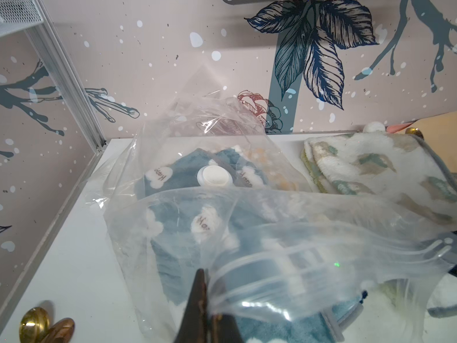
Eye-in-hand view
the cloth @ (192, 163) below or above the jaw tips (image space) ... above
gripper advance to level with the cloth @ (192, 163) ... 11.4in
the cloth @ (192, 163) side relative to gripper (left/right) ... left
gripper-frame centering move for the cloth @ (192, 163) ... 1.0in to the left, 3.4in down
